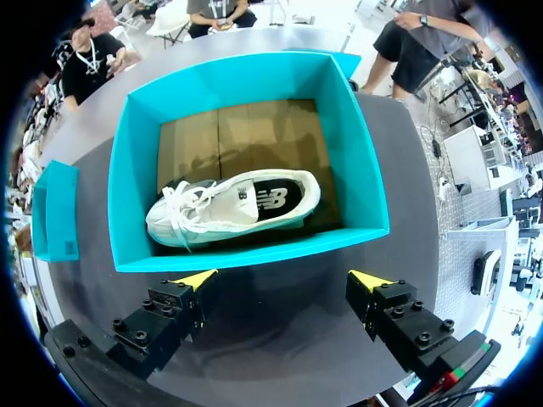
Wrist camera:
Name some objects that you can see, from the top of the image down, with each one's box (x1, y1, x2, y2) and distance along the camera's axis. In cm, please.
- turquoise shoe box: [108, 51, 389, 272]; 26.5 cm
- white sneaker: [146, 170, 321, 252]; 22.2 cm

